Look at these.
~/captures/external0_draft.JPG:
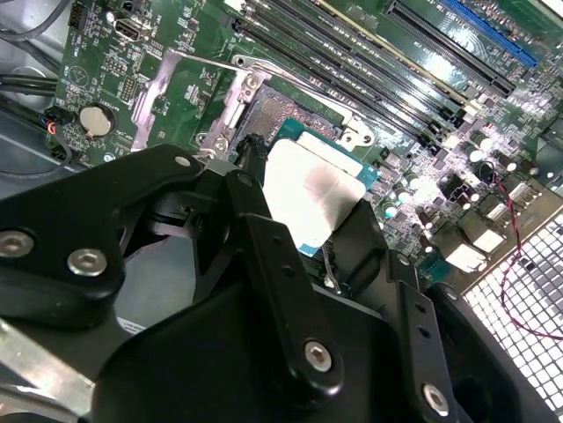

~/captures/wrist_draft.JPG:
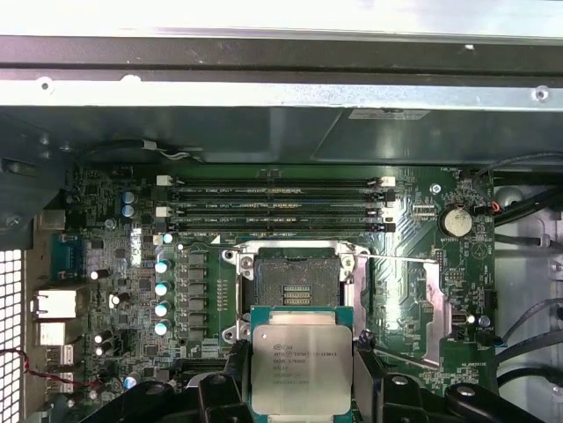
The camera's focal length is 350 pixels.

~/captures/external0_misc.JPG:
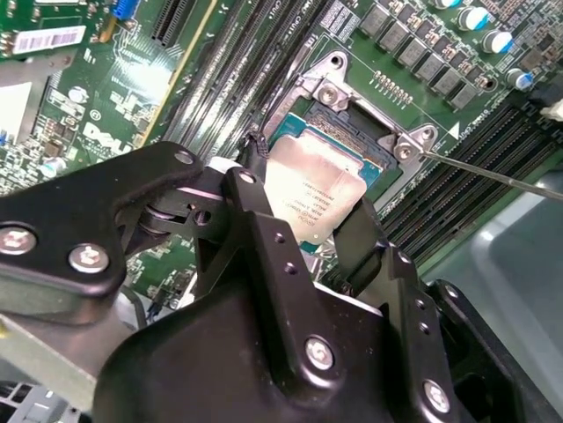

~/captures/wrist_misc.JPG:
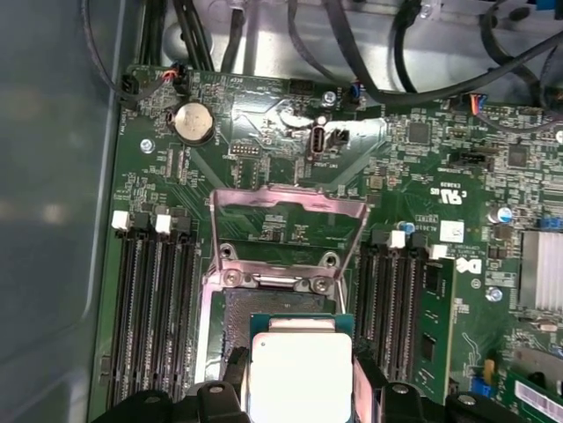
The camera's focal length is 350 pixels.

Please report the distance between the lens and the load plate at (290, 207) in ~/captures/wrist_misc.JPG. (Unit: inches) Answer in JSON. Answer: {"value_in": 7.4}
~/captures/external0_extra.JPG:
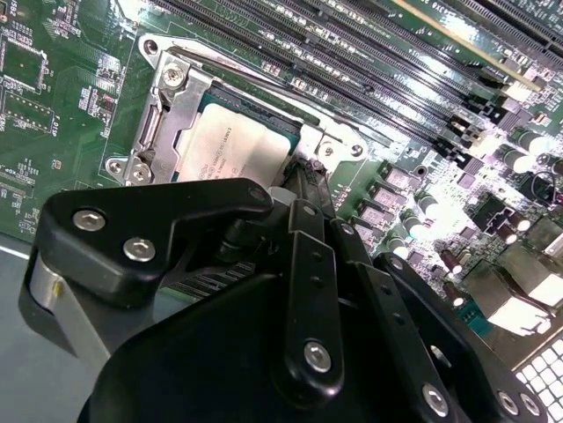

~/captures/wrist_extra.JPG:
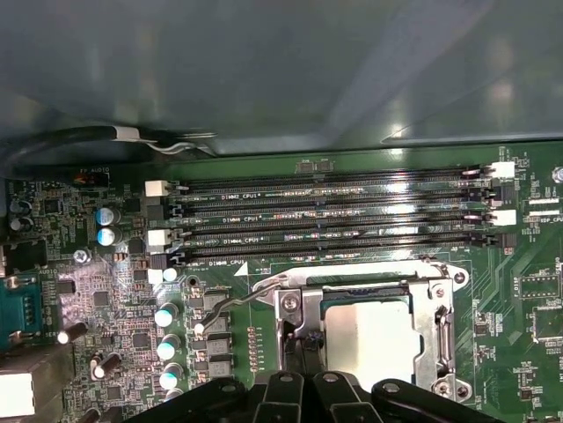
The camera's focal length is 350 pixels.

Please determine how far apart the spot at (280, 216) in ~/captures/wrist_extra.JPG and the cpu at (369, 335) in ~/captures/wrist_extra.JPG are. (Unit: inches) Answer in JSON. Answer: {"value_in": 2.7}
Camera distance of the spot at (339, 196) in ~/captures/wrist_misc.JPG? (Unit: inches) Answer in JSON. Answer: {"value_in": 7.5}
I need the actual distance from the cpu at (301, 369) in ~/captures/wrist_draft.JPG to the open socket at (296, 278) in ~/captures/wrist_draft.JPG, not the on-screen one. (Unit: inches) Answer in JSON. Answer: {"value_in": 3.8}
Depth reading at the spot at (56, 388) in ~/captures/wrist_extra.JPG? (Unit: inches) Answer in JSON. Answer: {"value_in": 5.9}
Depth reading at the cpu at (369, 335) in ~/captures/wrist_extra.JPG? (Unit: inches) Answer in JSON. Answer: {"value_in": 6.3}
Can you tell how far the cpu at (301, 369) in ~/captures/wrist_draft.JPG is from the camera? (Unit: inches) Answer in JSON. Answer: {"value_in": 5.9}
